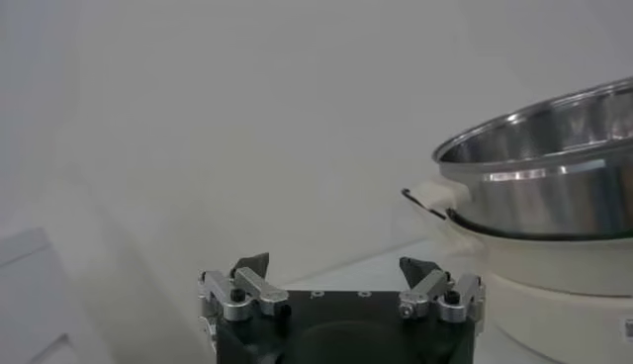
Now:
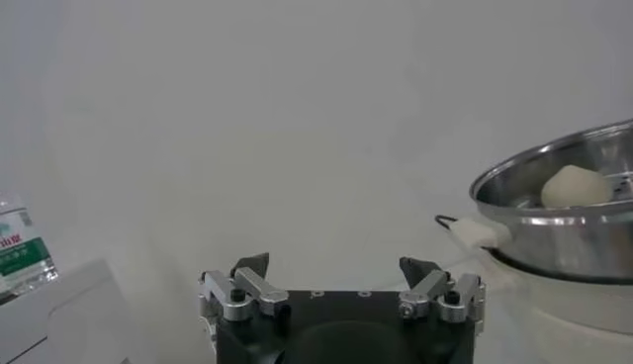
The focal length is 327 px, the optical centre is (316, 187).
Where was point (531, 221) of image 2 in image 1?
[492, 177]
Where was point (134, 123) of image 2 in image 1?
[80, 82]
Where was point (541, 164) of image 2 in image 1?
[507, 134]
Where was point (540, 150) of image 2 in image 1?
[507, 119]
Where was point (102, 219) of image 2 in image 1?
[44, 188]
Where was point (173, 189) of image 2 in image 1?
[125, 157]
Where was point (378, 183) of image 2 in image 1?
[344, 156]
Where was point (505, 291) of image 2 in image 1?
[464, 256]
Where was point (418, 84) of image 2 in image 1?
[389, 52]
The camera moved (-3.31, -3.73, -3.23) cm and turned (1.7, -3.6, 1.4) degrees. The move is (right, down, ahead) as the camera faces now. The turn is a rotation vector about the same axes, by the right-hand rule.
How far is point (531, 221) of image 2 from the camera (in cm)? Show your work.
In image 1: (492, 177)
Lens distortion: small
Corrected for the turn = (492, 177) rotated by (-1.7, 3.6, -1.4) degrees = (519, 182)
Disparity in y = 182 - 221 = -39 px
Pixels from centre = 182 - 187 = -5 px
Depth = (focal length * move down - pixels from centre * move ahead) / disparity = (327 * (-3.73) - (-5) * (-3.23)) / (-39) = (-1219.71 - 16.15) / (-39) = -1235.86 / (-39) = 31.7 cm
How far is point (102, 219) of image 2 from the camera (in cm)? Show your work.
In image 1: (44, 188)
Lens distortion: small
Corrected for the turn = (44, 188) rotated by (-1.7, 3.6, -1.4) degrees = (77, 204)
Disparity in x = 77 - 102 = -25 px
Pixels from centre = 77 - 316 = -239 px
Depth = (focal length * move right - pixels from centre * move ahead) / disparity = (327 * (-3.31) - (-239) * (-3.23)) / (-25) = (-1082.37 - 771.97) / (-25) = -1854.34 / (-25) = 74.2 cm
